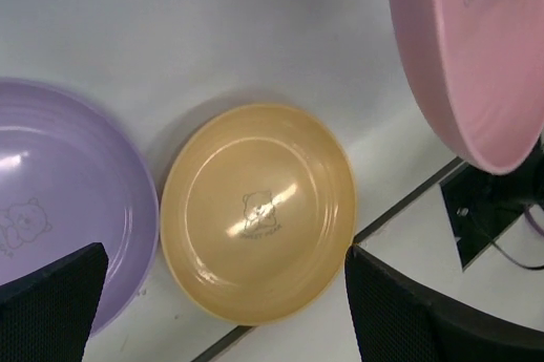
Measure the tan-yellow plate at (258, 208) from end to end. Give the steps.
Real size: about 19.9 cm
Opposite edges: (258, 105), (258, 324)
Size in pixels = 324 - 105 = 219 px
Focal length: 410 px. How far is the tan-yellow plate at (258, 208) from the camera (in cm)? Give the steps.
Distance from the camera = focal length * real size / size in pixels = 410 * 19.9 / 219 = 37.3 cm
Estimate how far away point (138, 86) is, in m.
0.332
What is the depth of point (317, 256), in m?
0.412
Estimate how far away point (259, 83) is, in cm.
37.8
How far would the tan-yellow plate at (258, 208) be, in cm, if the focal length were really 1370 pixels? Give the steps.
Distance from the camera = focal length * real size / size in pixels = 1370 * 19.9 / 219 = 124.5 cm
